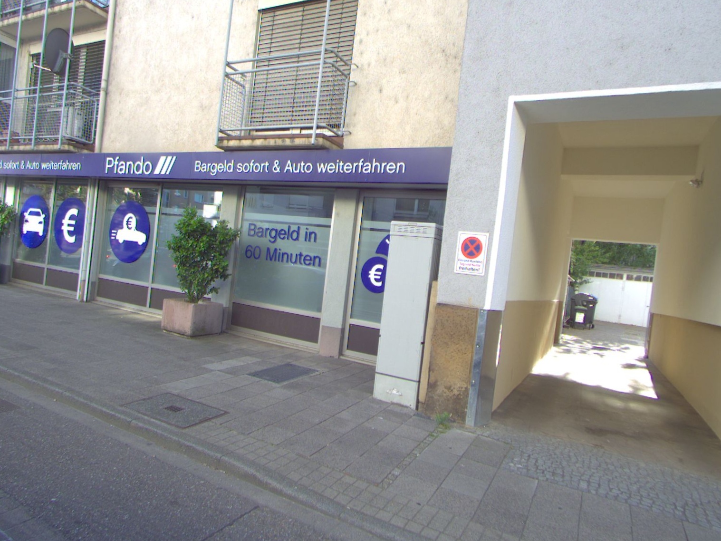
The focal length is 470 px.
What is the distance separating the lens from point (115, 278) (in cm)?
930

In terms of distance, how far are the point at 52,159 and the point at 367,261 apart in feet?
23.9

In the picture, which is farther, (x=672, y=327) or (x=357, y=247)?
(x=672, y=327)

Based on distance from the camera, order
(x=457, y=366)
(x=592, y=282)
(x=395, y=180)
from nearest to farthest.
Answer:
(x=457, y=366)
(x=395, y=180)
(x=592, y=282)

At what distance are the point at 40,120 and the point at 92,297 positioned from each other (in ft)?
12.1

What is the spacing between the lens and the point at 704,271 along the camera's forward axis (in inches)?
276

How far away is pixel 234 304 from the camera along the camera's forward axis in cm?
790

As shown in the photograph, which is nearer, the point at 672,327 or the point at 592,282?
the point at 672,327

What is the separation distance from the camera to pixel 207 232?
23.8 ft

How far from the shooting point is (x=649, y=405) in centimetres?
669

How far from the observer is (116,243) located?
9.35 metres

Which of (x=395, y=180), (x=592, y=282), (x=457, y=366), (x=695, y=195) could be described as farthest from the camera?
(x=592, y=282)

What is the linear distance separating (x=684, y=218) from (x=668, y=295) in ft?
5.96

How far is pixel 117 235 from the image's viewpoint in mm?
9329

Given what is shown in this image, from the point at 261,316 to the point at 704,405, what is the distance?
6.42 meters

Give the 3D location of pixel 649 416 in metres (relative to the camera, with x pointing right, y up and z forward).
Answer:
(3.66, -1.78, 6.00)

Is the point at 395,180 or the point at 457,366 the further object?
the point at 395,180

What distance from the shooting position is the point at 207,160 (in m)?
7.58

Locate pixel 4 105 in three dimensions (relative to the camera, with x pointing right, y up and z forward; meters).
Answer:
(-7.92, 3.52, 10.31)

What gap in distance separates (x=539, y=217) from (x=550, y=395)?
2457 mm

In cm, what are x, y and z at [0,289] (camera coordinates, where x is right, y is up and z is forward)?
(-791, -40, 1008)

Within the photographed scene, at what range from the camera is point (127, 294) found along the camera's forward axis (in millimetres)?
9103

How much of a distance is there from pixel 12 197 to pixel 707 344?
1404cm
